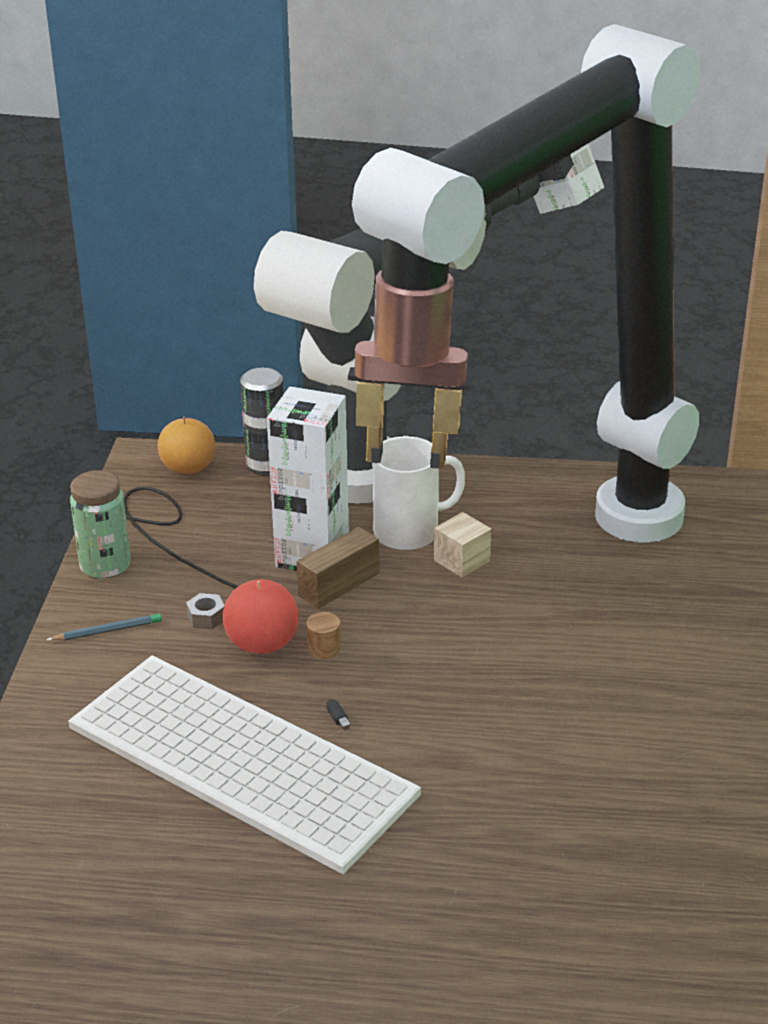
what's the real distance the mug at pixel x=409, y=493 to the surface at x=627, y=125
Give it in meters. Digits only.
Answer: 0.51
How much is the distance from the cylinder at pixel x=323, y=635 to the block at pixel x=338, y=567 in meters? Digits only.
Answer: 0.11
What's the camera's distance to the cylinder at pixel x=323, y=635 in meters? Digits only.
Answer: 1.83
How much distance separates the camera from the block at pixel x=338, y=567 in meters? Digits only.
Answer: 1.92
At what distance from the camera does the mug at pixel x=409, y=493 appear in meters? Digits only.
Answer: 1.97
